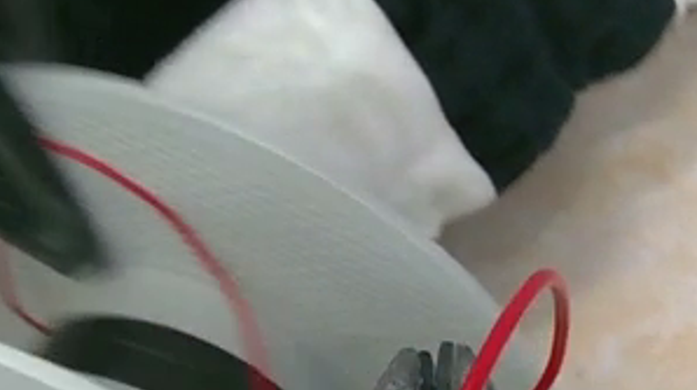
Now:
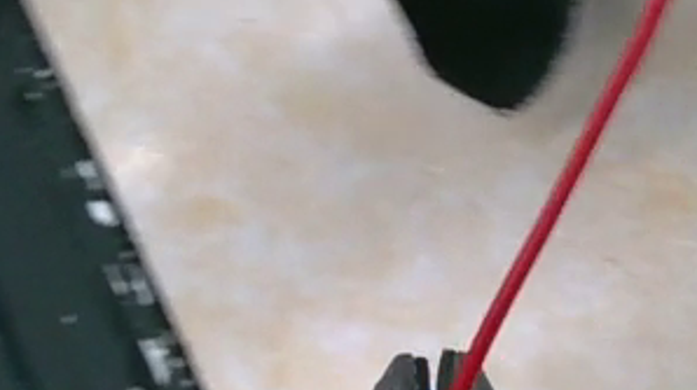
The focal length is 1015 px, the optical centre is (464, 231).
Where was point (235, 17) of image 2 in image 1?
out of view
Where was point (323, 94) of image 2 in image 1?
out of view
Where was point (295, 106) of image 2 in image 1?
out of view
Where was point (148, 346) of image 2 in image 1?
out of view
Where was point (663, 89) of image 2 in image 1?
out of view
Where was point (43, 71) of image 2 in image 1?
out of view
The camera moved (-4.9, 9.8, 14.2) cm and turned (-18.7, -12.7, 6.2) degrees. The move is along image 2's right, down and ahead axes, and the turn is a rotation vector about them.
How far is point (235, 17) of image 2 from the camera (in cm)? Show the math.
In image 1: out of view, so can't triangulate
Depth: about 38.3 cm
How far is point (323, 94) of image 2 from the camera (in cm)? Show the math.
In image 1: out of view, so can't triangulate
Depth: about 37.2 cm
